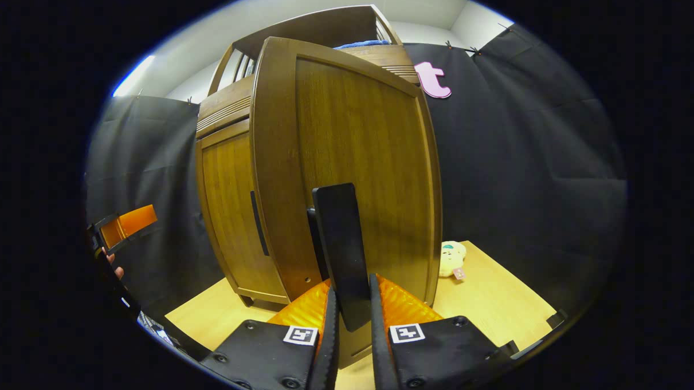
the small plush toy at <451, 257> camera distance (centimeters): 53.2
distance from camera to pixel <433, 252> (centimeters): 30.0
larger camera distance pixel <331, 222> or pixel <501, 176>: pixel <501, 176>
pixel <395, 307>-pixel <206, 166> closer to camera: pixel <395, 307>
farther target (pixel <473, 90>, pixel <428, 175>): pixel <473, 90>
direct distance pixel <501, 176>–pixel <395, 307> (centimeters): 104.9
